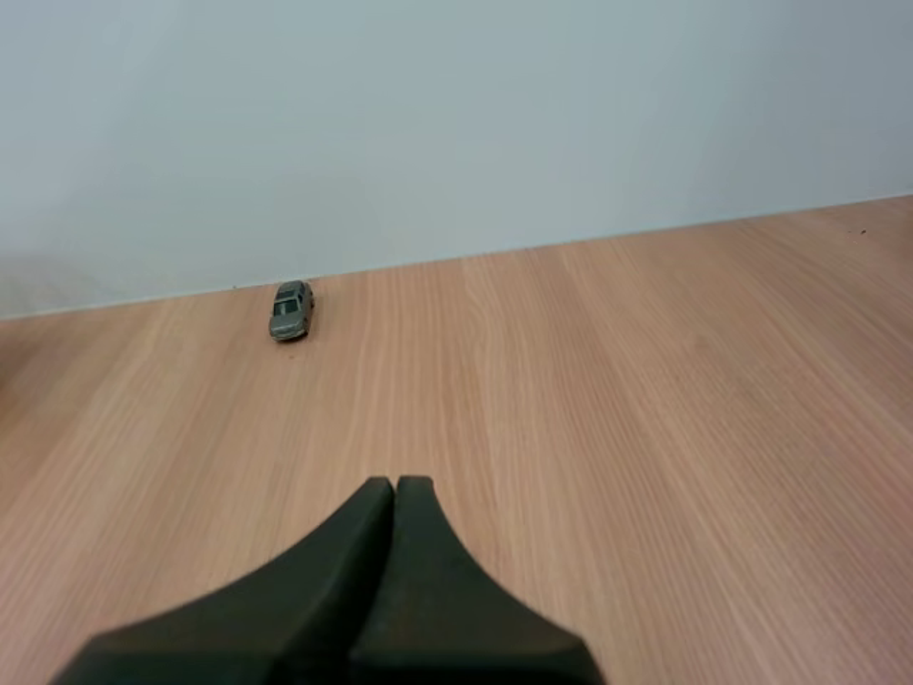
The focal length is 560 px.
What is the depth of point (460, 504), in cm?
26.9
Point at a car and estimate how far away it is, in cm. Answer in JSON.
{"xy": [293, 306], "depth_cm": 41.2}
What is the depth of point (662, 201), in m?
0.474
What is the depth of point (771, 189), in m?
0.472
